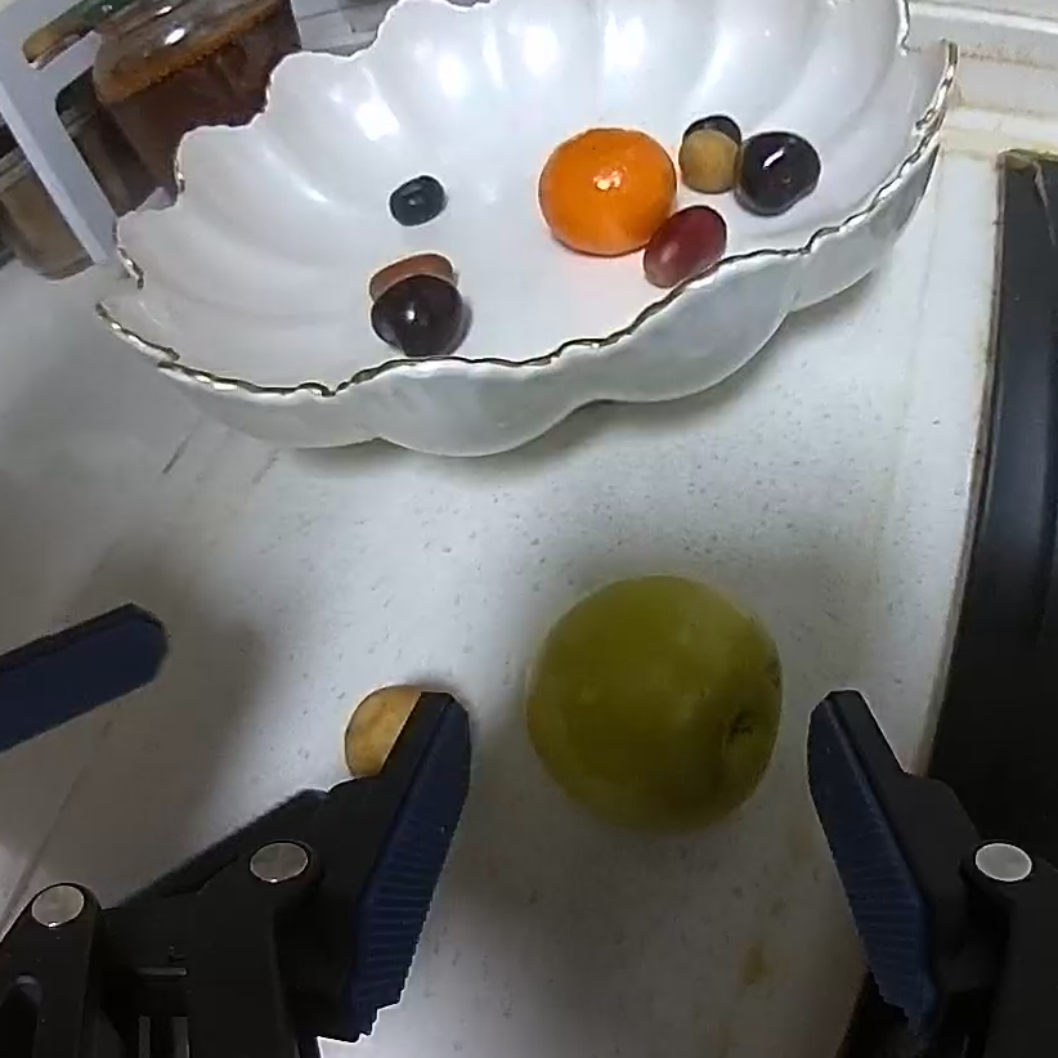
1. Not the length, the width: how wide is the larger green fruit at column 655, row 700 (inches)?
It measures about 1.8 inches.
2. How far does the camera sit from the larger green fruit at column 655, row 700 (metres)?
0.125 metres or so.
